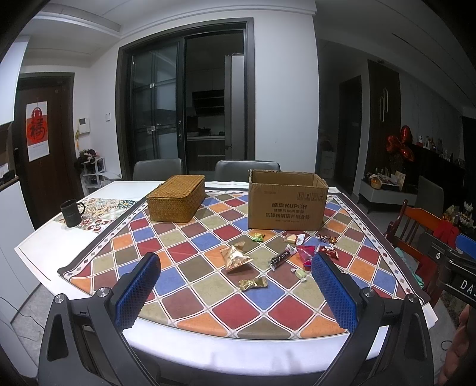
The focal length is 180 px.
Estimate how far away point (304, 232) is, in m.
0.534
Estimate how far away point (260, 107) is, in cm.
145.9
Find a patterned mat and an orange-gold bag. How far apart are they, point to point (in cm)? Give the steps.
Patterned mat: pixel (104, 212), depth: about 65.1 cm
Orange-gold bag: pixel (236, 255), depth: about 40.0 cm
Offset in the image plane: about 58.0 cm
Depth offset = 65.1 - 40.0 = 25.1 cm
Total distance = sqrt(offset in the image plane^2 + depth offset^2) = sqrt(58.0^2 + 25.1^2) = 63.2 cm
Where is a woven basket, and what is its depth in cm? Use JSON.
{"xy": [175, 199], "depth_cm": 55.9}
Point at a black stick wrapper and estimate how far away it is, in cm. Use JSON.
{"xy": [281, 258], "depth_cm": 40.9}
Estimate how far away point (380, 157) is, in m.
2.055
